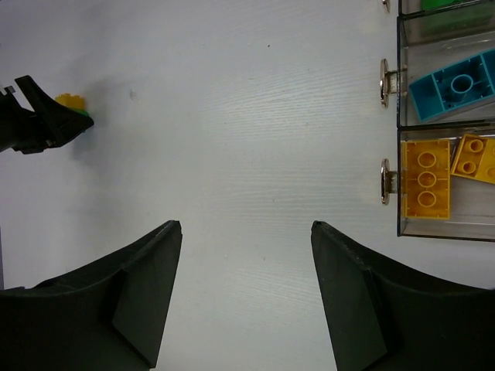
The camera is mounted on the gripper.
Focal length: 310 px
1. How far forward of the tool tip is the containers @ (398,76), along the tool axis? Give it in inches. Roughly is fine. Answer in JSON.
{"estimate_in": 5}
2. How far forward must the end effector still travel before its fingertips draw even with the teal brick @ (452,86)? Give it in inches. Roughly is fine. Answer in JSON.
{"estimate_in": 5}
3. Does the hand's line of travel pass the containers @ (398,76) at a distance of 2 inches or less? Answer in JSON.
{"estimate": false}
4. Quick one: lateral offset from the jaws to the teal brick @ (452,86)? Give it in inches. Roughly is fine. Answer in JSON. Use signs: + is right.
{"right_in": 6}
